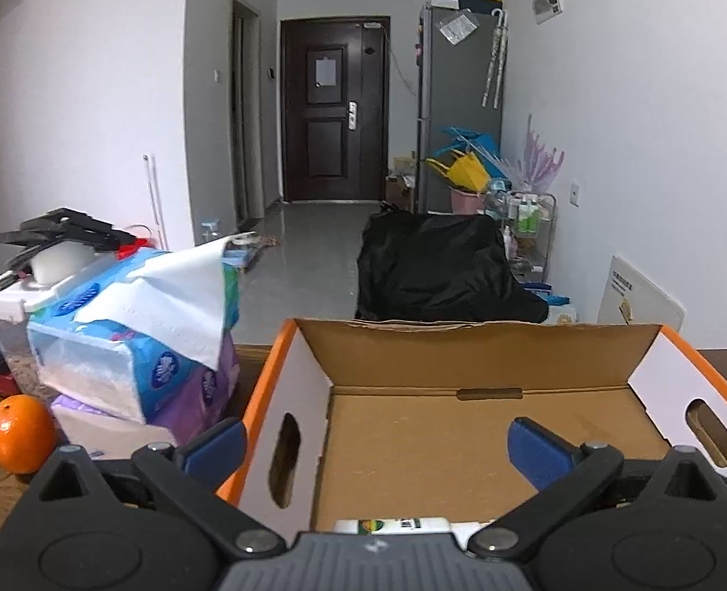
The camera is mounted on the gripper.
[request] At what distance from the camera does the point at (153, 62) appear? Tell me briefly.
[reply] 1.97 meters, roughly.
[request] In terms of depth, which comes first from the camera: the point at (135, 486) or the point at (234, 116)? Tell me briefly.
[reply] The point at (135, 486) sits closer.
[request] what is distance of the point at (460, 150) to the camera
Tell me briefly.
[reply] It's roughly 2.41 meters from the lens.
